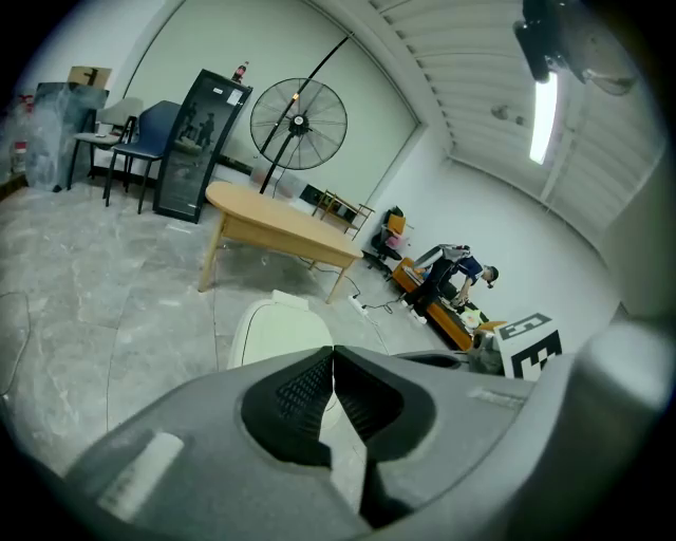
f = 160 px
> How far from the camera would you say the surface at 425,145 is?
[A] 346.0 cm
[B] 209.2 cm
B
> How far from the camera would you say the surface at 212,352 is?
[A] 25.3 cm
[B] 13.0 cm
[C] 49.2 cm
C
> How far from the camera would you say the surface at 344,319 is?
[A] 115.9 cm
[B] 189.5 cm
A
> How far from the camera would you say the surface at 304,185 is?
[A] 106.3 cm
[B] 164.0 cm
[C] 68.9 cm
B
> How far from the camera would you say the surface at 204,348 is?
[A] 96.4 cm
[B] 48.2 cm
B
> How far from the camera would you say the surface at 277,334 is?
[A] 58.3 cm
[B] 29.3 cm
B
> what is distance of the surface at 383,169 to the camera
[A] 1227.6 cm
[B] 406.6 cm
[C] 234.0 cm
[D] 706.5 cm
C
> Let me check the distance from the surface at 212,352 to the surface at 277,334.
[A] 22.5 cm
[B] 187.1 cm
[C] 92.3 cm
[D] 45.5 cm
D
